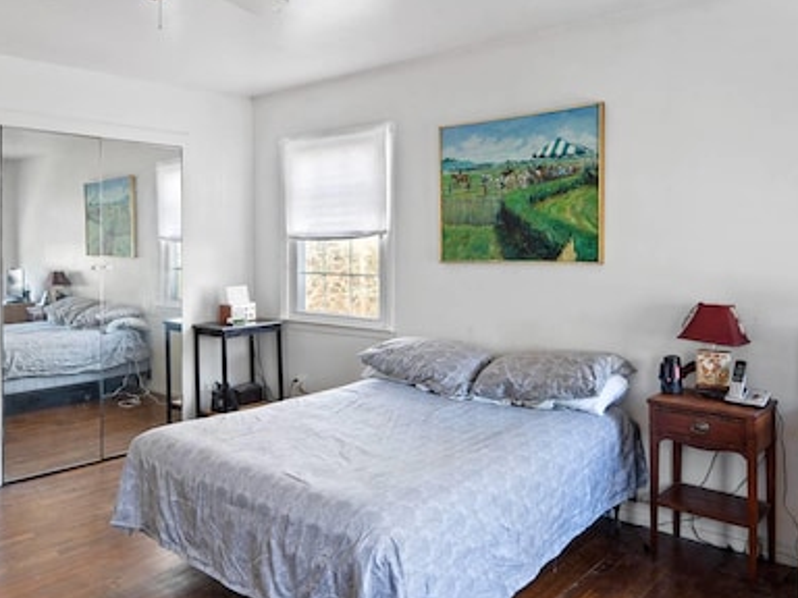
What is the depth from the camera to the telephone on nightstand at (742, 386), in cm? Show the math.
Opposite edges: (744, 360), (744, 405)
True size across the view ≈ 19.7 cm
Apparent size = 405 − 360 = 45 px
Focal length ≈ 670 px
Distance from the camera = focal length × true size ÷ apparent size = 670 × 19.7 ÷ 45 = 293.3 cm
